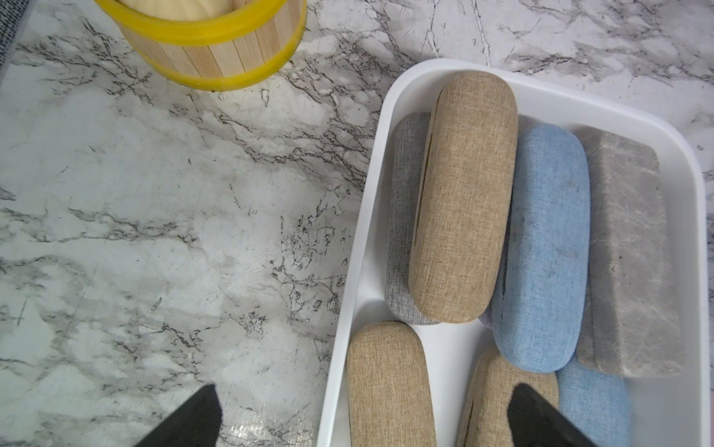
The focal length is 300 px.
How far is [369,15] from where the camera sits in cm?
29.1

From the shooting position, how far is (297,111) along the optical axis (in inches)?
10.59

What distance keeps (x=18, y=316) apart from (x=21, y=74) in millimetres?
184

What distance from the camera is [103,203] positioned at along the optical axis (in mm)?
240

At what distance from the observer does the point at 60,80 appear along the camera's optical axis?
252mm

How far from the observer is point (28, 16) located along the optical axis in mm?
257

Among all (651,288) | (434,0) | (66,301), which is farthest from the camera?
(434,0)

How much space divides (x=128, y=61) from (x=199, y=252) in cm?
16.9

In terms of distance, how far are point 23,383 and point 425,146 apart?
333 millimetres

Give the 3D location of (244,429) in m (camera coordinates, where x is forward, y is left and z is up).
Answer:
(0.226, 0.085, -0.147)

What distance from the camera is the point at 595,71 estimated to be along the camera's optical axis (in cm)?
31.0

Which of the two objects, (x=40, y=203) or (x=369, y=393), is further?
(x=40, y=203)

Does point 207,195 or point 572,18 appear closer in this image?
point 207,195

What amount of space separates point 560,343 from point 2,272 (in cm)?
39.9

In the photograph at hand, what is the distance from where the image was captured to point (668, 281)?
0.685 feet

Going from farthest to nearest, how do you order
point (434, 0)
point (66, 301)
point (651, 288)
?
point (434, 0)
point (66, 301)
point (651, 288)

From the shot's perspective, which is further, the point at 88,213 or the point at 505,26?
the point at 505,26

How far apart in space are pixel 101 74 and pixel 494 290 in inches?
13.93

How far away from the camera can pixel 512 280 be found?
0.192 m

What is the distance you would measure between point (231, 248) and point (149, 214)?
0.231 feet

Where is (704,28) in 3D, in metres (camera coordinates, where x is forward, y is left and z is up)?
(0.334, -0.383, 0.201)

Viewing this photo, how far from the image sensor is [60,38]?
0.257 meters

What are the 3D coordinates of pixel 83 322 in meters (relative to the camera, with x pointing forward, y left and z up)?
(0.226, 0.207, -0.070)
